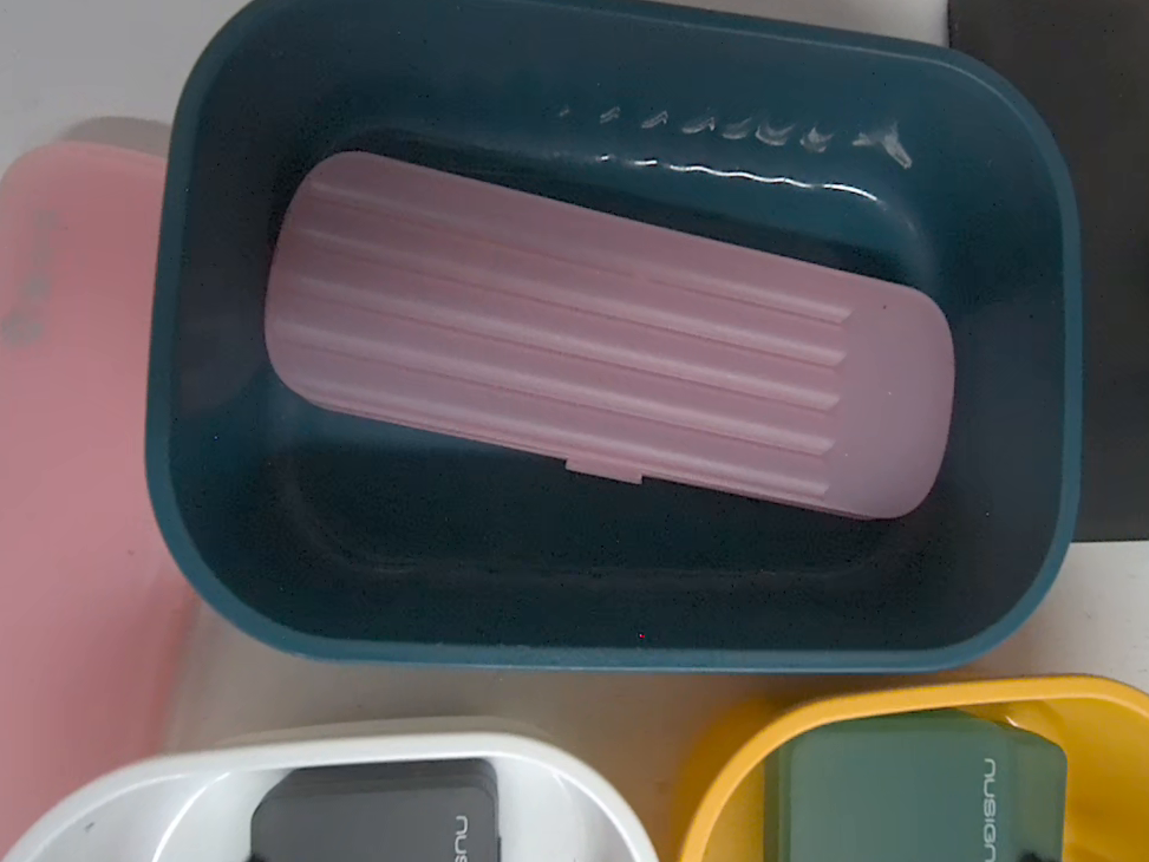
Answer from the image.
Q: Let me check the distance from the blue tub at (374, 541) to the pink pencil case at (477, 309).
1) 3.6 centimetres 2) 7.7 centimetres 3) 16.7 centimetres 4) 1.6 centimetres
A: 2) 7.7 centimetres
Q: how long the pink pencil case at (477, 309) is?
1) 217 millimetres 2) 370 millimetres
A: 1) 217 millimetres
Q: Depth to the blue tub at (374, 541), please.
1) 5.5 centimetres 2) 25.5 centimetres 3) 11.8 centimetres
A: 2) 25.5 centimetres
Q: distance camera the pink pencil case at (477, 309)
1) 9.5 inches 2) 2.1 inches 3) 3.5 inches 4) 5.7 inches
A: 1) 9.5 inches
